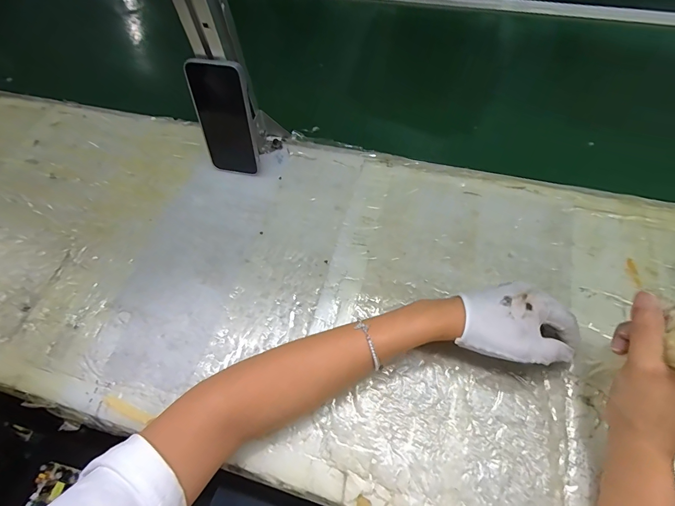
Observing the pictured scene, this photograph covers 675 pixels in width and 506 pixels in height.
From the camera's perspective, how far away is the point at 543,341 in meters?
0.334

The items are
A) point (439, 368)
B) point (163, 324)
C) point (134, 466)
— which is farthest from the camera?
point (163, 324)

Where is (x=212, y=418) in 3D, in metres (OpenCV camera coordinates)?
(-0.103, 0.136, 0.299)

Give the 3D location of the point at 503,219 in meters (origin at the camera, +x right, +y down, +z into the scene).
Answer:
(0.211, -0.043, 0.461)

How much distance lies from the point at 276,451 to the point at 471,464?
0.185 meters

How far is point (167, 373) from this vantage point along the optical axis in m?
0.391

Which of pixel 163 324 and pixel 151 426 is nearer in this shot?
pixel 151 426

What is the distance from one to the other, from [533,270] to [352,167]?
0.870ft

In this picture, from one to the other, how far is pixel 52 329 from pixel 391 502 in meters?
0.418

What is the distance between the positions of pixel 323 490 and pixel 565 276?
0.346 metres

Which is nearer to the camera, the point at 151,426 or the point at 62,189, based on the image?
the point at 151,426

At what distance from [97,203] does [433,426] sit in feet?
1.663

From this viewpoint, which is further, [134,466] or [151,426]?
[151,426]

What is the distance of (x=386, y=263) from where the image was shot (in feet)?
1.451

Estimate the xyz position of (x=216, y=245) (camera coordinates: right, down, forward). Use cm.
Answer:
(-16.0, -1.0, 48.0)

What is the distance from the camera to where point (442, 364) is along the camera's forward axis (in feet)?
1.262

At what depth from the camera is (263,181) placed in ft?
1.690

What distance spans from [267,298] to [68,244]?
11.36 inches

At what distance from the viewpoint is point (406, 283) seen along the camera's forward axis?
0.428 m

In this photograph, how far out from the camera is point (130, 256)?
18.52 inches

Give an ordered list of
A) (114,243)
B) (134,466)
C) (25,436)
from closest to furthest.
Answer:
(134,466) < (114,243) < (25,436)

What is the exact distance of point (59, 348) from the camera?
0.411 m

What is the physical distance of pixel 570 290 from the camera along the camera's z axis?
0.408m
